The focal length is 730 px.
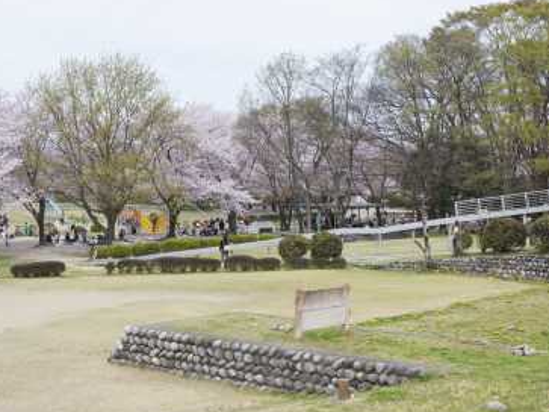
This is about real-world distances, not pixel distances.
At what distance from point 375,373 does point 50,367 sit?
224 inches

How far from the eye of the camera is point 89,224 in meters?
58.9

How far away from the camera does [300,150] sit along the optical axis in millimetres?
48029

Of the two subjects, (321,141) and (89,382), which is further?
(321,141)

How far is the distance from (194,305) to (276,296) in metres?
2.83

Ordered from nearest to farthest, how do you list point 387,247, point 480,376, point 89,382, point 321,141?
point 480,376, point 89,382, point 387,247, point 321,141

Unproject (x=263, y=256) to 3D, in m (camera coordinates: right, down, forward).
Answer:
(-0.49, 2.33, 33.29)

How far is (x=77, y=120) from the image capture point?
39.8m

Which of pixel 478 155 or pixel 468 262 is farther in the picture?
pixel 478 155

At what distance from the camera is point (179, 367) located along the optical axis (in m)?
12.3

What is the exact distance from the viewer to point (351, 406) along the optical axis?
8.29 m

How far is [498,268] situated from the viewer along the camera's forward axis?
25.8 metres

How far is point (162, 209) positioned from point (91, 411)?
45627 millimetres

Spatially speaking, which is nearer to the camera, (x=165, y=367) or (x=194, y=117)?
(x=165, y=367)

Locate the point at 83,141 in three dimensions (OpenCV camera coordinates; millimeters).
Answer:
(-10485, -3529, 39859)

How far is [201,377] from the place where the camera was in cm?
1185

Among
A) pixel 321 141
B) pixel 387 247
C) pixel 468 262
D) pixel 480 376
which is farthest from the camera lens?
pixel 321 141

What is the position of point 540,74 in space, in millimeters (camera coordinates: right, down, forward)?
(13129, -6418, 37444)

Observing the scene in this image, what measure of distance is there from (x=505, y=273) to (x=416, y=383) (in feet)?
57.0

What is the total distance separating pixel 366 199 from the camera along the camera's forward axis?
173 ft

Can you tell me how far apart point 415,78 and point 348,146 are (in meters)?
6.55

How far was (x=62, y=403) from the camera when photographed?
994 centimetres

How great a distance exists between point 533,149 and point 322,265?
1472cm
